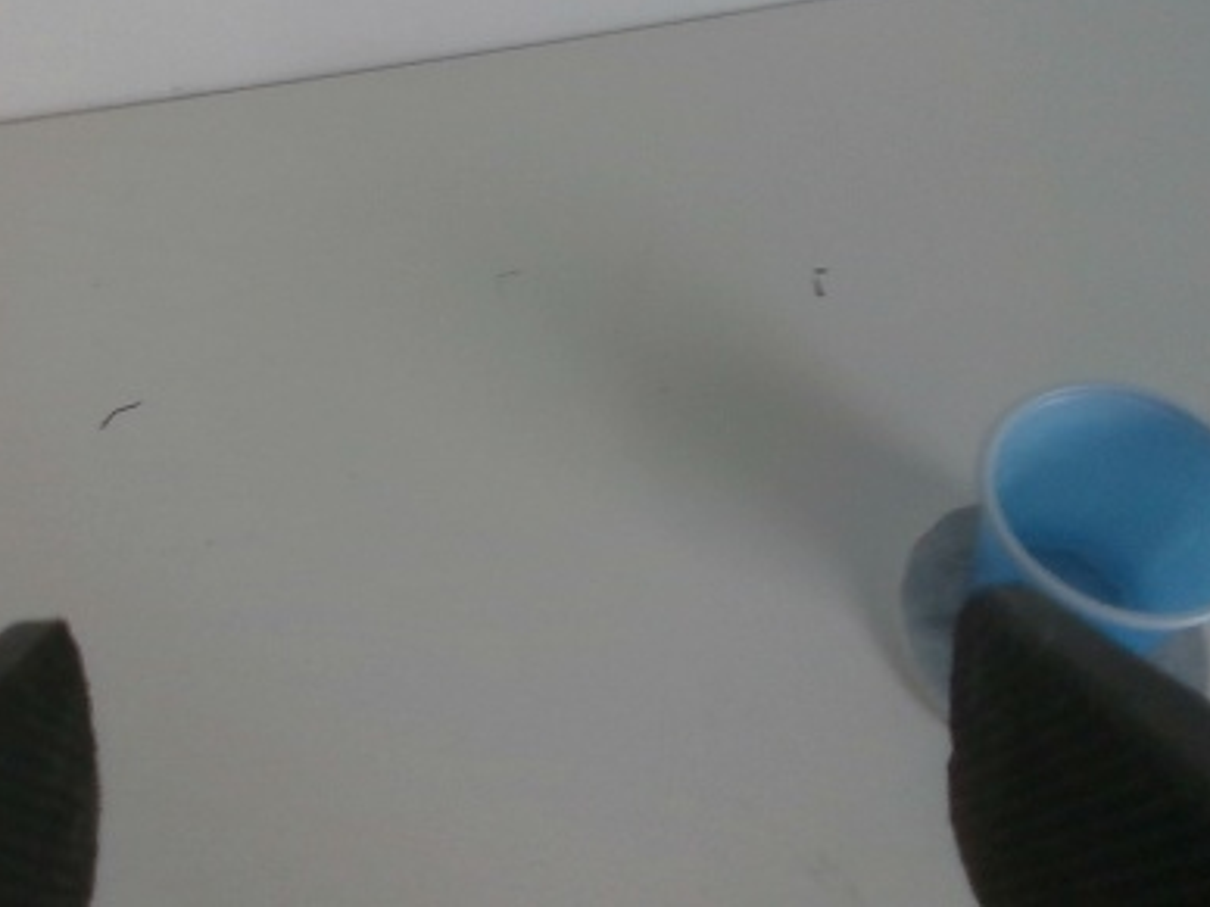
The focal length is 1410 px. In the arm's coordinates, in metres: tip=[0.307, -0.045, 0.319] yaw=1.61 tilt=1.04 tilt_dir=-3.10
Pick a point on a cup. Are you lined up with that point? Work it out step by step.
Cup: at (1121, 512)
Spot straight below the gripper: below the image
Gap right in the image ≈ 0.166 m
Gap up in the image ≈ 0.153 m
Image right, in the arm's axes = (cos(yaw), sin(yaw)) = (cos(1.61), sin(1.61)) = (-0.039, 0.999)
Image up, in the arm's axes = (-sin(yaw), cos(yaw)) = (-0.999, -0.039)
Move = gap right * image right + gap up * image up = 0.166 * (-0.039, 0.999) + 0.153 * (-0.999, -0.039) = (-0.159, 0.160) m
Goal = tip + move = (0.307, -0.045) + (-0.159, 0.160) = (0.148, 0.115) m
Distance to move = sqrt((-0.159)^2 + 0.160^2) = 0.226 m
Lined up (within 0.02 m)? 0.226 >= 0.02, so no
